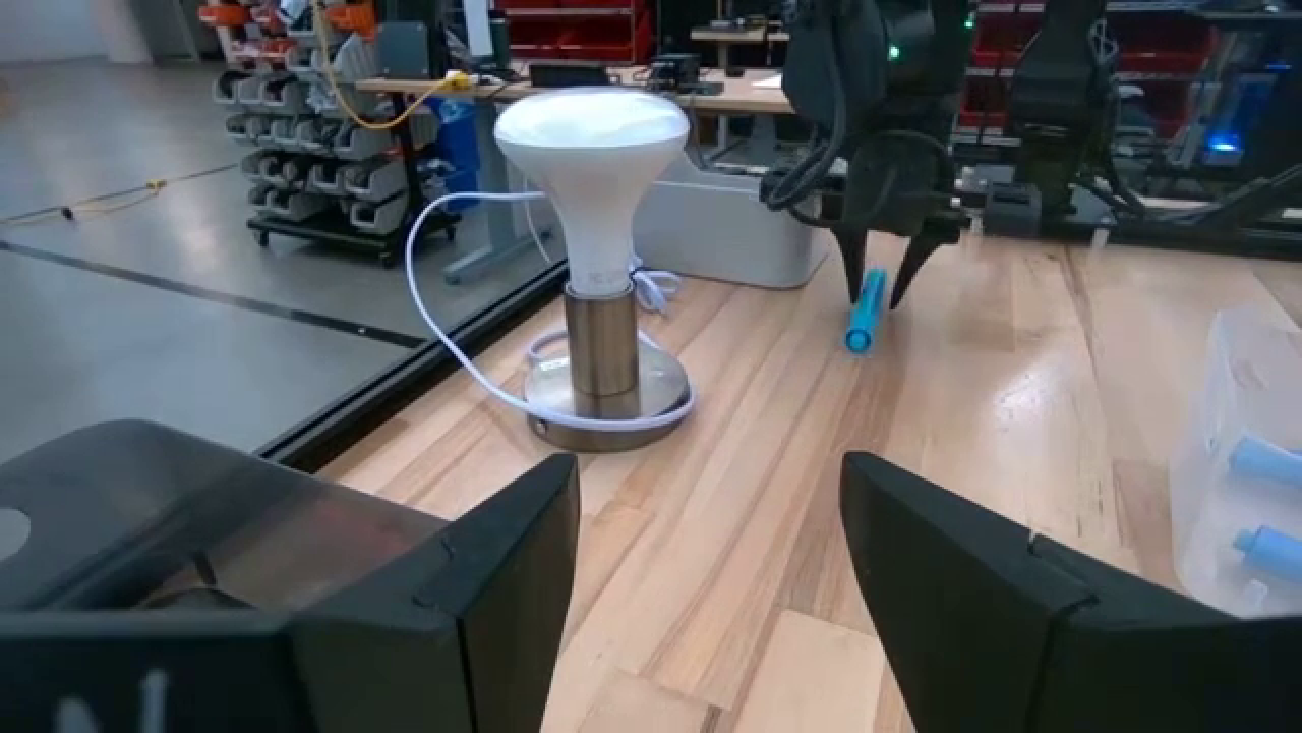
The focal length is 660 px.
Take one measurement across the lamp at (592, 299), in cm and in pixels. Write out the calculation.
Actual span ≈ 18.5 cm
Edges: (591, 88), (594, 448)
Span in pixels = √((594 − 591)² + (448 − 88)²) = 360 px
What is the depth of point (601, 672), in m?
0.245
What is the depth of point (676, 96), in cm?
205.4
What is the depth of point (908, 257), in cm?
46.3
